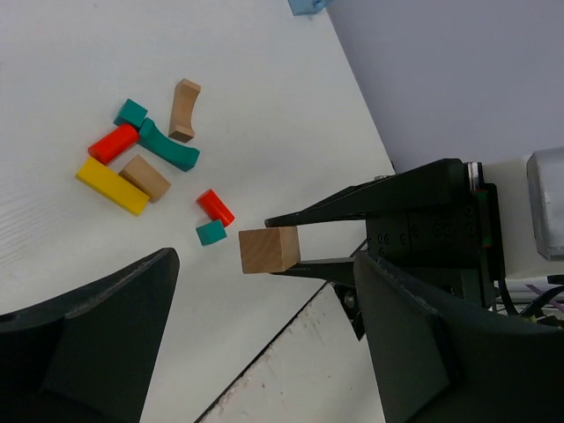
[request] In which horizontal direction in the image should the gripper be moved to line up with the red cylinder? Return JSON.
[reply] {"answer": "left"}
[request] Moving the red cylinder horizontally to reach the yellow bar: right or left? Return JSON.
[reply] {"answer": "left"}
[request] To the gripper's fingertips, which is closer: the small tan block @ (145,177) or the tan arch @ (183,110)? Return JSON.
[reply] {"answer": "small tan block"}
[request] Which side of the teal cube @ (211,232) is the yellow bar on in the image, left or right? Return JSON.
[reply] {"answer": "left"}
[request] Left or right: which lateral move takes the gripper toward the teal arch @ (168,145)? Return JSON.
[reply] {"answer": "left"}
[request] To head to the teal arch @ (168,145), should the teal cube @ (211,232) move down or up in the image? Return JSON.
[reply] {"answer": "up"}
